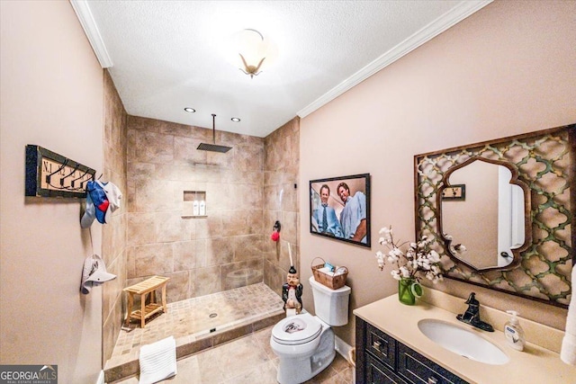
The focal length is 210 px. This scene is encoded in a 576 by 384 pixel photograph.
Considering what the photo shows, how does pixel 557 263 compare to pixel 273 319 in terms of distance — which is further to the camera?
pixel 273 319

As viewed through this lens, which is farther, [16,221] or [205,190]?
[205,190]

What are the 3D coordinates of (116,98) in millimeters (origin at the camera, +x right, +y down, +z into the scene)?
(-1745, -952, 2088)

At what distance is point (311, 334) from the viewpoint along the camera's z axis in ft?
5.66

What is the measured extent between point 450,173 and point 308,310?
2.11 m

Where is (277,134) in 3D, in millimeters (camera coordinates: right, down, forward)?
(-161, -898, 3197)

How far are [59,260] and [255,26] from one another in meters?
1.70

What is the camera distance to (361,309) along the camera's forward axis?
1339 millimetres

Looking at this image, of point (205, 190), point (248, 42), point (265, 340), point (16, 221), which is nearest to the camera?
point (16, 221)

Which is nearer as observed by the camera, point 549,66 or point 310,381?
point 549,66

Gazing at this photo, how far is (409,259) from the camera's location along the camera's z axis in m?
1.45

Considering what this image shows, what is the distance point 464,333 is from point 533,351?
0.83ft

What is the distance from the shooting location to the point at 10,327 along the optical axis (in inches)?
27.2

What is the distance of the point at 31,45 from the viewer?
80 cm

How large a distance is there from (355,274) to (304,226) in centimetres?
87

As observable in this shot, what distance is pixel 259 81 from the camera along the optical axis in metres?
1.93

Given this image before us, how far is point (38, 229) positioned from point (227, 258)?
2.60 meters

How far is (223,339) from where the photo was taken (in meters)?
2.24

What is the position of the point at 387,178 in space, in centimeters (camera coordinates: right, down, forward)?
(79, -11, 163)

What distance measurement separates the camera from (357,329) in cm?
132

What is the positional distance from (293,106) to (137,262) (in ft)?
9.29

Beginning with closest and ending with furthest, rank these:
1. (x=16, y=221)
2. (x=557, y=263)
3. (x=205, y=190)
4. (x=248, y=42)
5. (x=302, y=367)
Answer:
(x=16, y=221)
(x=557, y=263)
(x=248, y=42)
(x=302, y=367)
(x=205, y=190)

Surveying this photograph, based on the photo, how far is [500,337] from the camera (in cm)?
103
